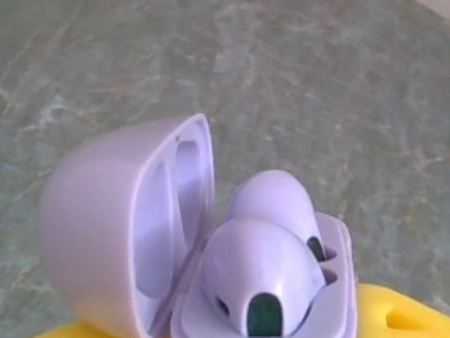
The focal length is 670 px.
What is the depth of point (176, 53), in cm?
44.5
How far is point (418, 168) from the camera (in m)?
0.444
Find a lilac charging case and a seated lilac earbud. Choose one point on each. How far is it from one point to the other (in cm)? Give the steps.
Lilac charging case: at (131, 201), depth ≈ 6.7 cm
Seated lilac earbud: at (261, 281), depth ≈ 6.6 cm
Difference across the image ≈ 1.5 cm
Depth difference = 6.7 − 6.6 = 0.1 cm
Total distance = √(difference across the image² + depth difference²) = √(1.5² + 0.1²) = 1.5 cm
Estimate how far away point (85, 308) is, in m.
0.069
